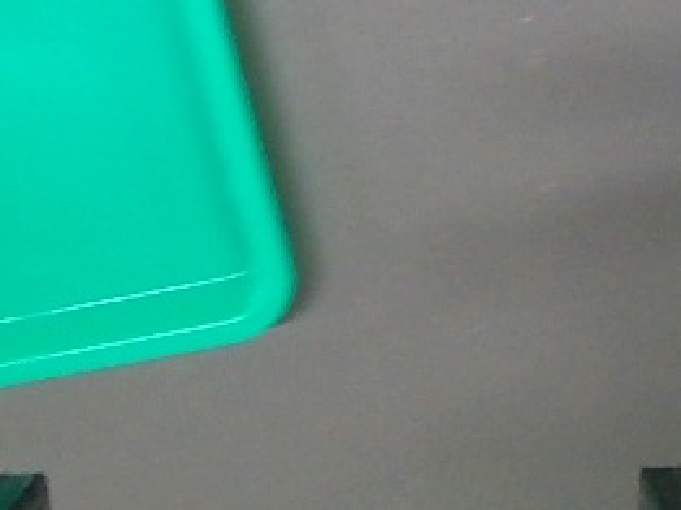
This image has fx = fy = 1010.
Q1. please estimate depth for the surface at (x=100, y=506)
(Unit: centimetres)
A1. 60.7 centimetres

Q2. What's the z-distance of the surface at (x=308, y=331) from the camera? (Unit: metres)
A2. 0.552 metres

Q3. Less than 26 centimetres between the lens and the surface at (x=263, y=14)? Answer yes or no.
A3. no

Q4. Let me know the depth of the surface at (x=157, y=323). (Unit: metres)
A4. 0.534 metres

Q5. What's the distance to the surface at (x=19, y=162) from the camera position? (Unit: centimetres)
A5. 52.3 centimetres

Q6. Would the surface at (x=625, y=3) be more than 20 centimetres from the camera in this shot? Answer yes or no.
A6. yes

